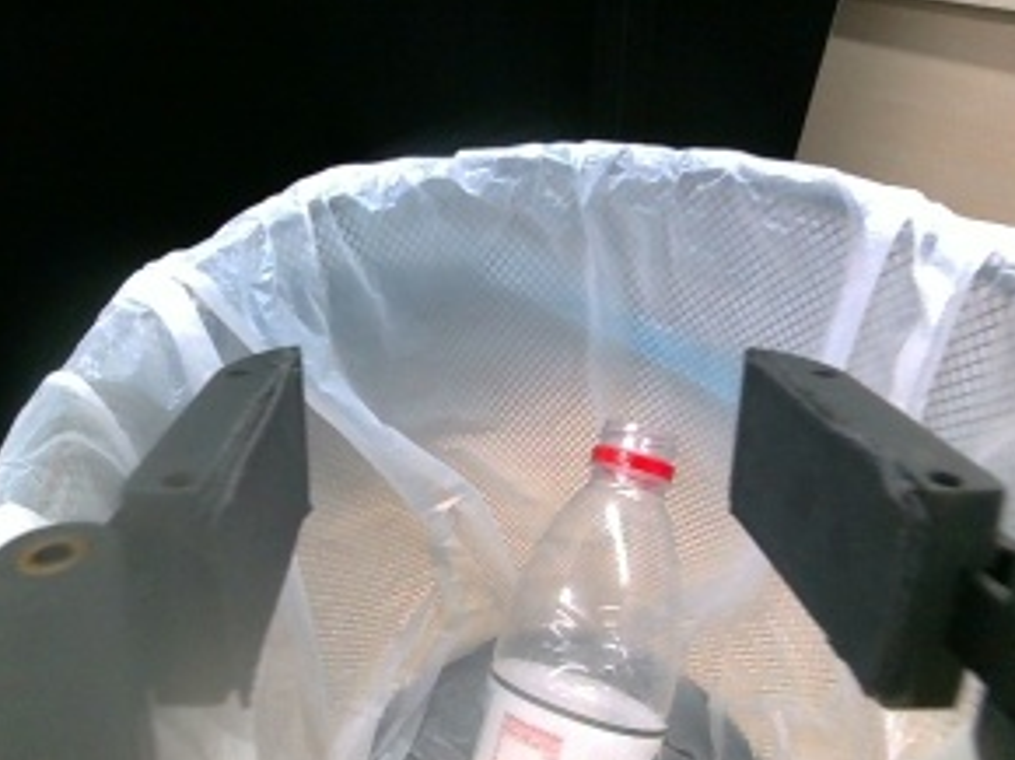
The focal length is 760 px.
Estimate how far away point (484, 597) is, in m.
0.356
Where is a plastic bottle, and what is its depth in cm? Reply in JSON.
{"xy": [600, 618], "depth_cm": 27.2}
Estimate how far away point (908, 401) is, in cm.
20.1
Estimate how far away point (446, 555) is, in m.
0.336
